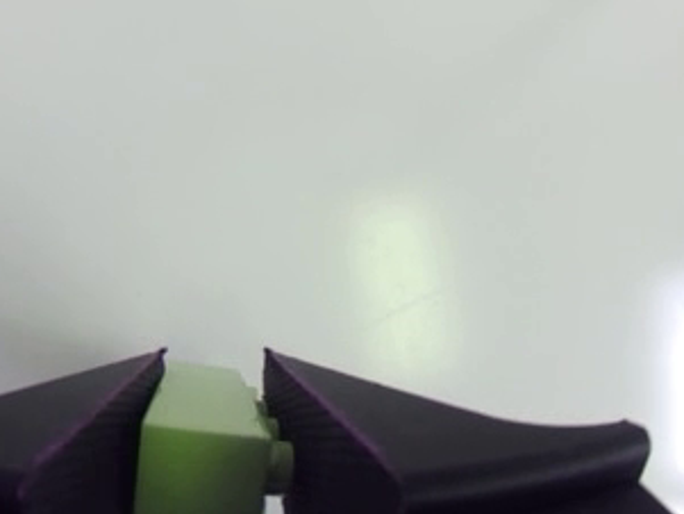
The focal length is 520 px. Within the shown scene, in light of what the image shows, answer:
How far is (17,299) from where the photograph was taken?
13.2cm

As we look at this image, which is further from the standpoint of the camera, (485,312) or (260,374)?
(485,312)

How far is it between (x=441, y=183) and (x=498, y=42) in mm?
69

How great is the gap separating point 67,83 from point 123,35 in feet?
0.084

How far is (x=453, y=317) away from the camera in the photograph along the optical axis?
0.549 feet

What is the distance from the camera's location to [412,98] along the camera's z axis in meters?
0.174

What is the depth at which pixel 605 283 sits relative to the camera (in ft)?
0.613

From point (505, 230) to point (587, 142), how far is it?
60 mm

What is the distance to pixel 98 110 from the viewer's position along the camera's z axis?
146 mm

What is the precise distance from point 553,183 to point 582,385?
0.249 feet

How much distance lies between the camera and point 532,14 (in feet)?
0.647

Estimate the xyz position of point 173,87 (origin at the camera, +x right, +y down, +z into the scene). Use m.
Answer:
(-0.053, -0.055, 0.153)

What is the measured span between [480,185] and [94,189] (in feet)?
0.421

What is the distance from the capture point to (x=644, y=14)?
222 mm

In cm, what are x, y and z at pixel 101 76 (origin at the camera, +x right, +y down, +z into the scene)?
(-7.6, -5.9, 14.8)

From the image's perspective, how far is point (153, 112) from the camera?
151mm

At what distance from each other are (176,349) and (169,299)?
0.015 meters

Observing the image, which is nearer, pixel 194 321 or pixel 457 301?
pixel 194 321

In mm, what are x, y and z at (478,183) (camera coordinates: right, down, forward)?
(48, -25, 176)

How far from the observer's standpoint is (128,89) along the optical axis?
0.149 metres

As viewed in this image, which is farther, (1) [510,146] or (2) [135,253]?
(1) [510,146]
